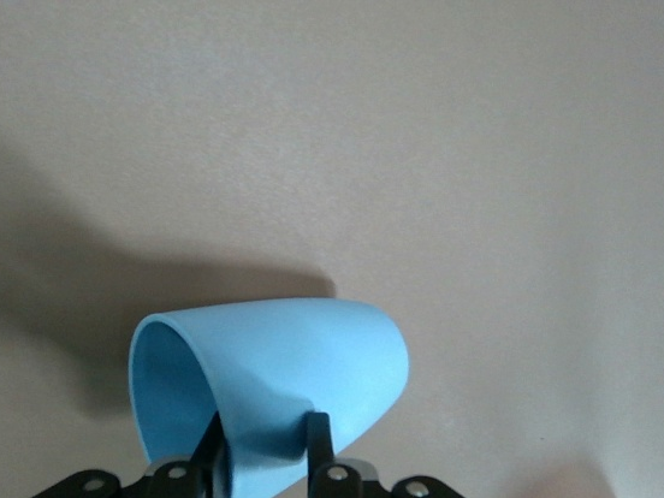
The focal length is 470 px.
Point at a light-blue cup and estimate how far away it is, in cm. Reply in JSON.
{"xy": [264, 363], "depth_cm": 14.5}
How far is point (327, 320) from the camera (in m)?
0.179
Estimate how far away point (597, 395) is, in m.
0.425
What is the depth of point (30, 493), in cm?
19.8
